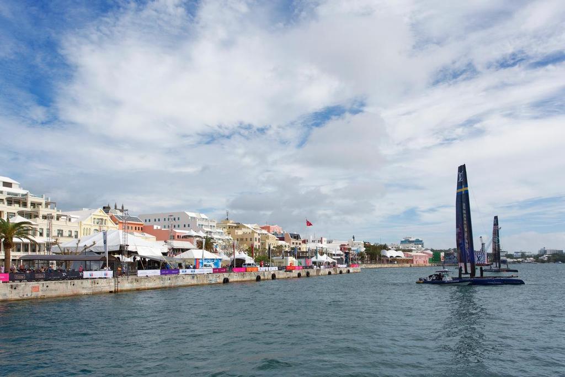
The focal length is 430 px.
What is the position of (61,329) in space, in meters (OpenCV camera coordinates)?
(-16.36, 10.39, 32.16)

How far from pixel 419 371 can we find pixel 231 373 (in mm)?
9407

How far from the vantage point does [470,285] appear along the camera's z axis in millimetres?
72750

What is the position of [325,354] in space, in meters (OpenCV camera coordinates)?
(2.54, 9.71, 25.52)

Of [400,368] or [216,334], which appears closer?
[400,368]

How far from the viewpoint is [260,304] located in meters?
48.4

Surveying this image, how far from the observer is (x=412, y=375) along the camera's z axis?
2125 centimetres

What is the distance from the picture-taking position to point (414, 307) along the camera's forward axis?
46500 mm

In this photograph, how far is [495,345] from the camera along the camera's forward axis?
91.6ft

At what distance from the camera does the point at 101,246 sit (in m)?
70.6

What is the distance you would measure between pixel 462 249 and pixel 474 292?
1724 centimetres

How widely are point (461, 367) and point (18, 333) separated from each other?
2896 cm

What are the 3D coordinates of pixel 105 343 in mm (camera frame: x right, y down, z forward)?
(-11402, 9948, 27922)

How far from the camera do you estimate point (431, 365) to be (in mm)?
23047

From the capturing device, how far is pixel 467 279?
7475 cm

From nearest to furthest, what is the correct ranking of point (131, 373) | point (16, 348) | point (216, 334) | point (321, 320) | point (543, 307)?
point (131, 373) → point (16, 348) → point (216, 334) → point (321, 320) → point (543, 307)

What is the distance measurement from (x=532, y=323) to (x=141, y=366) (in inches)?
1240

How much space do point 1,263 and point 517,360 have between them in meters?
81.7

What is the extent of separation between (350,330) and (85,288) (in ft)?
121

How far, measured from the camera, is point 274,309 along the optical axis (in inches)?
1761

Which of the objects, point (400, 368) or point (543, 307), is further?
point (543, 307)

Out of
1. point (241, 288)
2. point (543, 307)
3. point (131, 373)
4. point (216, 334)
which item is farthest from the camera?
point (241, 288)

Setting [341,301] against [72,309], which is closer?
[72,309]
